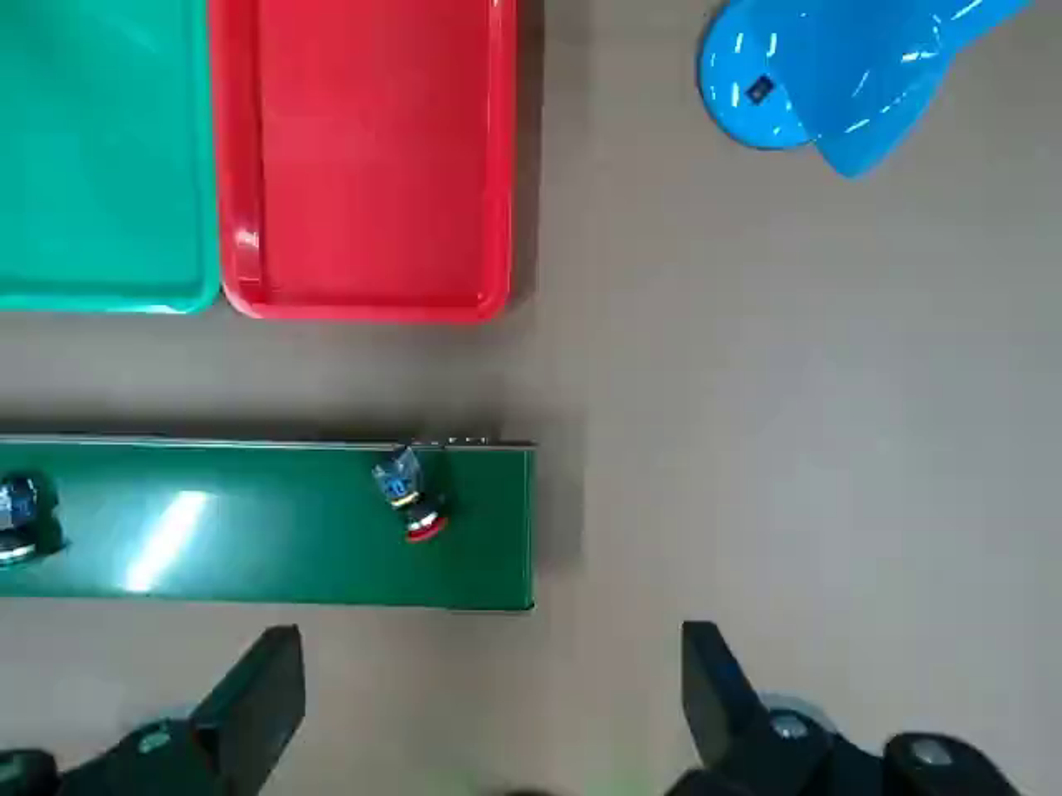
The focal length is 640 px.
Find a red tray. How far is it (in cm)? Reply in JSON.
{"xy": [367, 111], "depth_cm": 58.0}
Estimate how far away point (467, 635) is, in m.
0.67
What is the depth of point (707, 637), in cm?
12.7
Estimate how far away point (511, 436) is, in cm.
63.4
